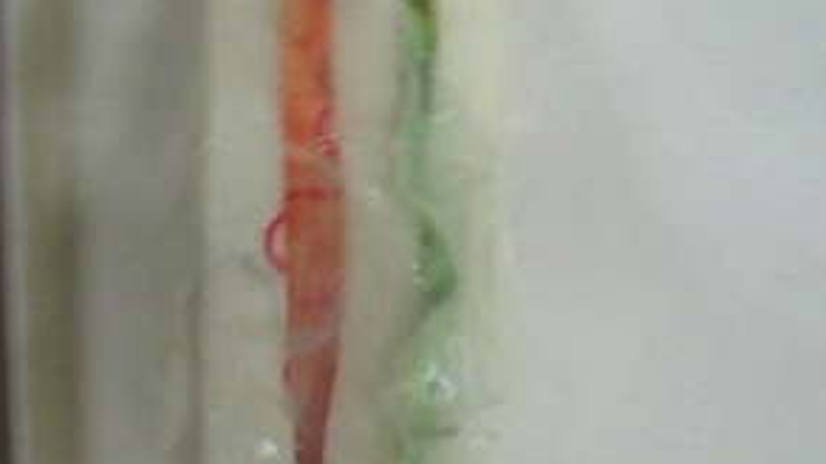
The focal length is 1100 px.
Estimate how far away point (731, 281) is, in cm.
23.7
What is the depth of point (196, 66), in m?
0.225
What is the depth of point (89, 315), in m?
0.242
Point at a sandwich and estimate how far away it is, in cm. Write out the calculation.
Pixel: (352, 1)
Edge pixels: (197, 306), (492, 312)
Size in the image = √((492 − 197)² + (312 − 306)²) = 295 px
Real size ≈ 3.5 cm
Depth = focal length × real size ÷ size in the image = 1100 × 3.5 ÷ 295 = 13.1 cm
